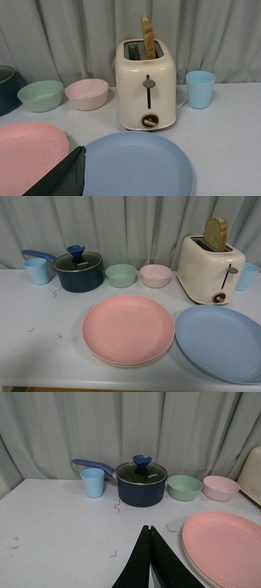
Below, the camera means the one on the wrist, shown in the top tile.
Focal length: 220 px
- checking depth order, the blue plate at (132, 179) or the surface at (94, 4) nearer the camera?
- The blue plate at (132, 179).
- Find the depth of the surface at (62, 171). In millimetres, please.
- Approx. 82 millimetres.
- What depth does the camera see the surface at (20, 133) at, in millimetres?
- Approx. 527 millimetres.
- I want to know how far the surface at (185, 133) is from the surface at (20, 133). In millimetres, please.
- Approx. 377 millimetres.
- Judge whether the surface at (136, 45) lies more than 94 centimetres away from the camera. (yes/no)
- No.
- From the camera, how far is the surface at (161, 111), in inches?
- Approx. 18.6 inches.
